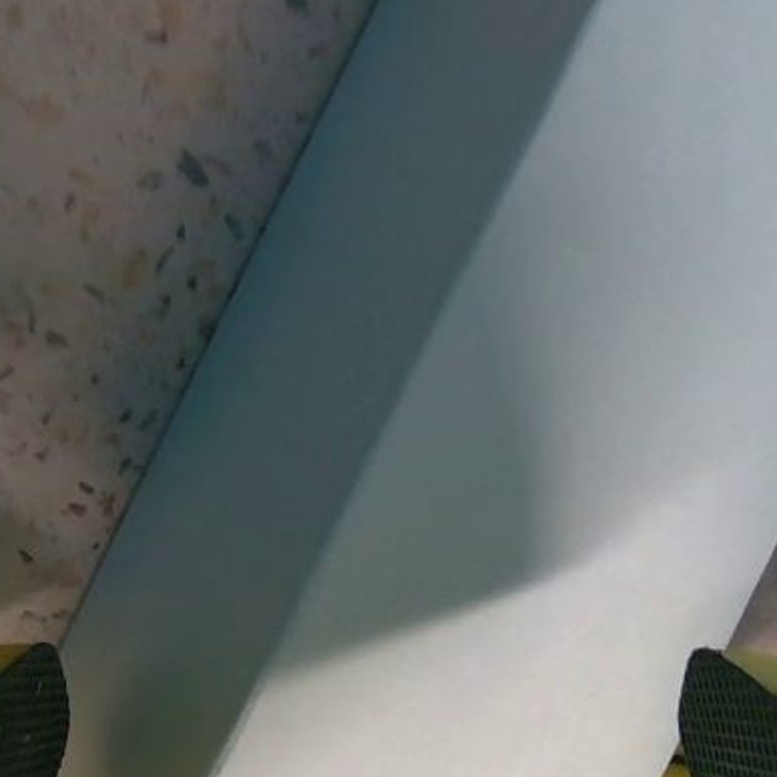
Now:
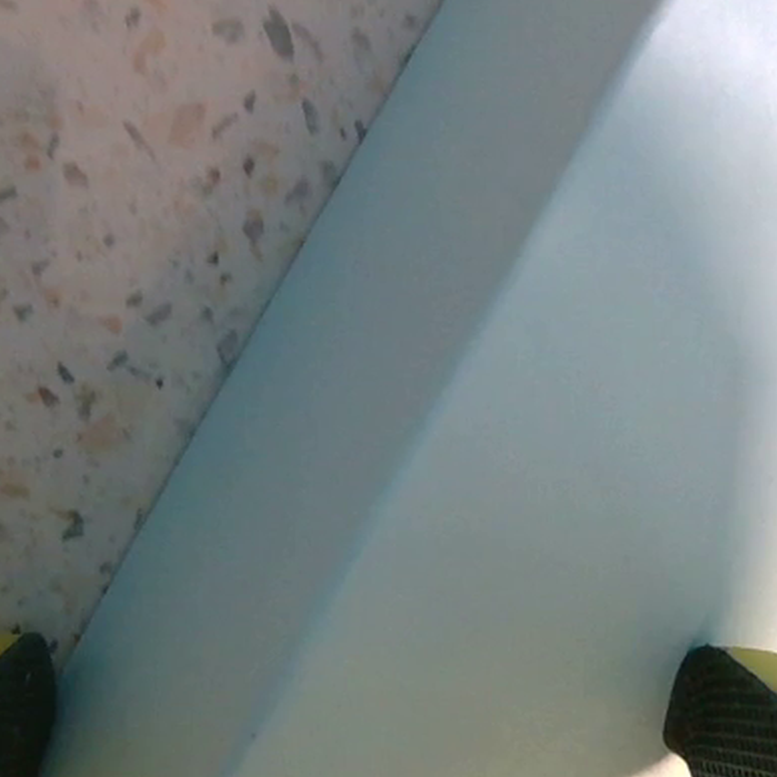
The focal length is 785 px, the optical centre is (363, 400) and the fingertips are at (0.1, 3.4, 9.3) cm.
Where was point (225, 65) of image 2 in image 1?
[154, 210]
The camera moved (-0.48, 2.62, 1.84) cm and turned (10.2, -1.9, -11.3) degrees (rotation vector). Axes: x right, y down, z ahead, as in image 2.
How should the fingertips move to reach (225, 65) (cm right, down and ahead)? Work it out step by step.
Match in image 1: (154, 210)
Lens distortion: small
With the camera's turn undone = (154, 210) rotated by (-10.2, 1.9, 11.3) degrees = (214, 320)
Parallax in y = 320 - 65 = 255 px
Pixels from centre = 320 - 400 = -80 px
Depth = (focal length * move down - pixels from centre * move ahead) / parallax = (785 * 2.62 - (-80) * 1.84) / 255 = (2056.7 - (-147.2)) / 255 = 2203.9 / 255 = 8.6 cm
Right of the camera = (x - centre x) * depth / focal length = (225 - 363) * 8.6 / 785 = -1.5 cm
Down from the camera = (y - centre y) * depth / focal length = (65 - 400) * 8.6 / 785 = -3.7 cm
From the fingertips = (right, down, depth) - fingertips = (-1.5, -3.7, 8.6) - (0.1, 3.4, 9.3) = (-1.6, -7.1, -0.7) cm
Between the fingers? no
